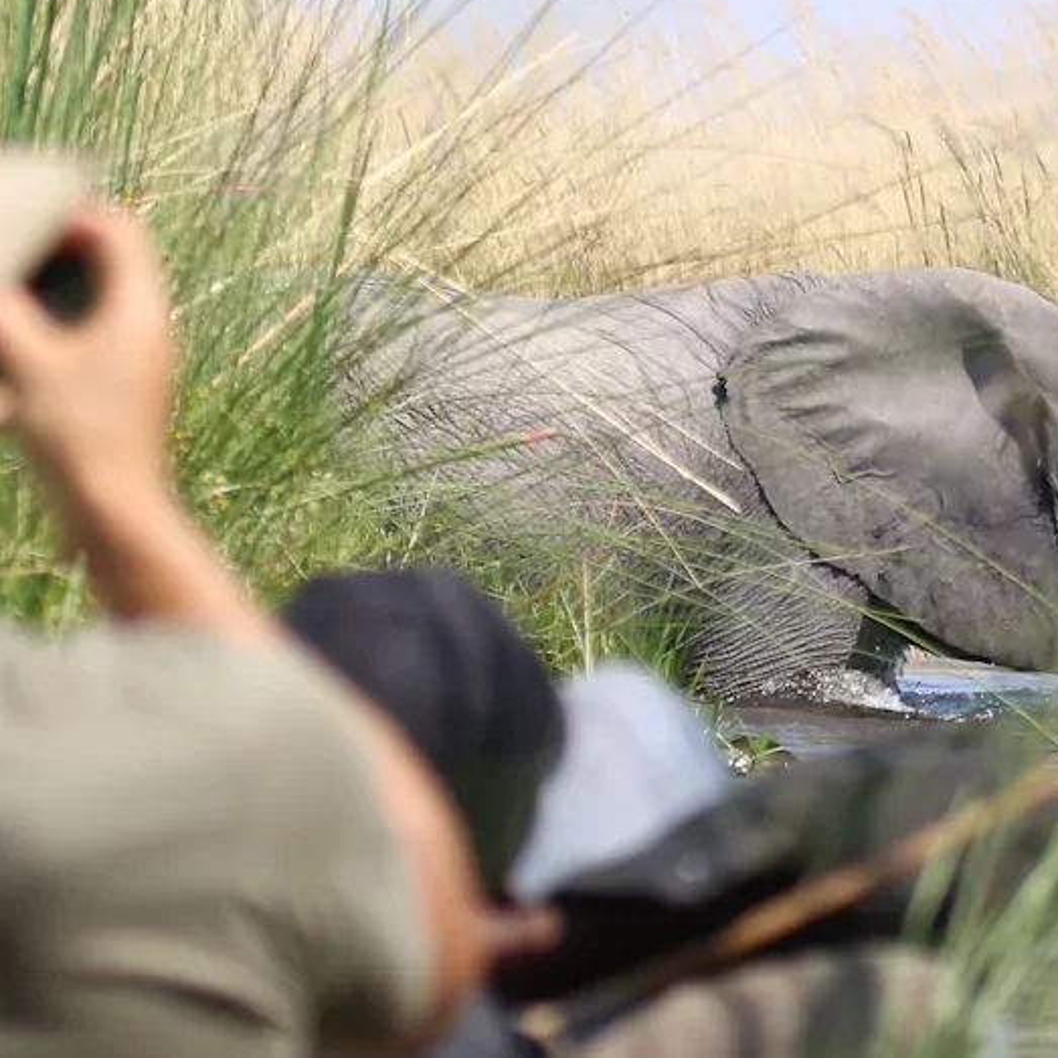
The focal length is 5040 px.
Prompt: Could you estimate how far the black cap at (444, 690) is from the camera (metres)? Answer in a sentence.
Response: It's roughly 2.72 m from the lens.

Prompt: What is the depth value of pixel (223, 769) (metres)? Answer in a sentence.
Response: Its depth is about 2.54 m.

Prompt: From the camera, how far is pixel (646, 757) (metres)? Tell me briefly.
Response: 2.83 m from the camera.

Prompt: Let me know the depth of pixel (464, 666). Measure in metres. Tell me briefly.
Response: Looks like 2.72 m.

Prompt: How far back from the lens is pixel (597, 753) (metres)? Answer in a sentence.
Response: It's about 2.82 m away.

Prompt: I'd like to know the distance between the black cap at (444, 690) and pixel (646, 757). Measure in metres. Tell me briefly.
Response: Roughly 0.16 m in a straight line.

Prompt: If you stretched a string from pixel (597, 753) straight to pixel (223, 769), how long would it be (metres)? Answer in a sentence.
Response: They're about 0.33 m apart.

